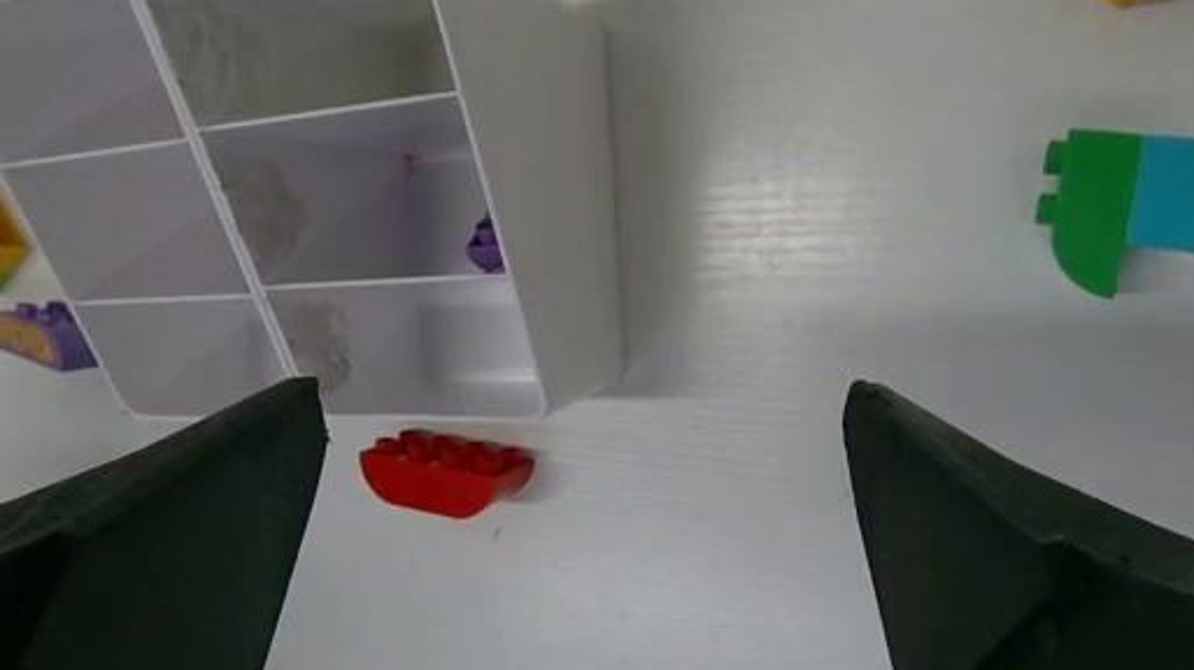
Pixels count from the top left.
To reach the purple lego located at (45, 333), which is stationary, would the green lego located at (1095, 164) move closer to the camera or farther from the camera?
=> farther
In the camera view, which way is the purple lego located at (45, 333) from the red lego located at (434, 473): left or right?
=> left
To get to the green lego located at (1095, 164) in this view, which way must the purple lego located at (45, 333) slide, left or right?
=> right
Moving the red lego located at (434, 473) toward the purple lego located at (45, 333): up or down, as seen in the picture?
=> up
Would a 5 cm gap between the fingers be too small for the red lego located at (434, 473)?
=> nope
